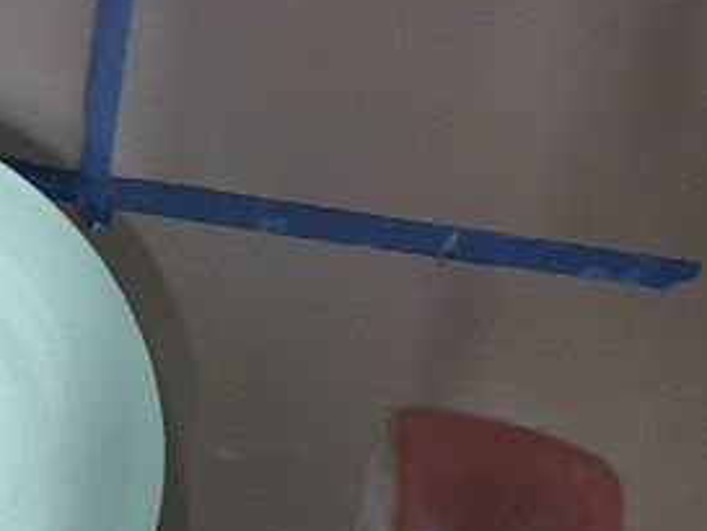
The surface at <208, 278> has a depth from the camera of 35.7 cm.
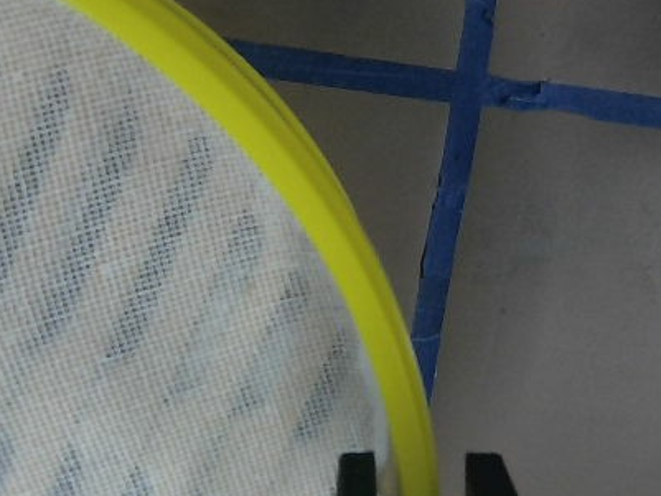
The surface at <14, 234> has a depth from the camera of 14.7 cm.
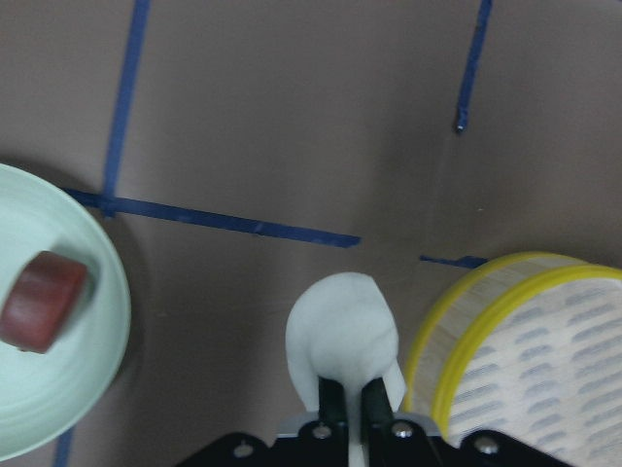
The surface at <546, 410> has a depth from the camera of 30.6 cm.
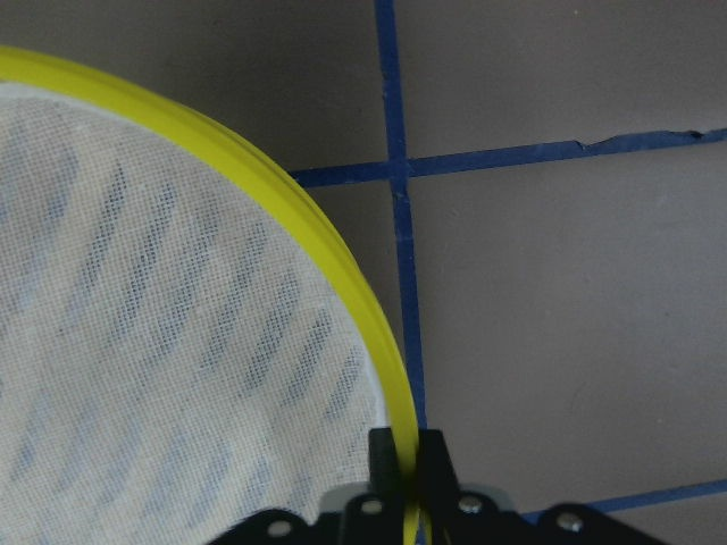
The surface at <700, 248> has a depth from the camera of 31.4 cm.
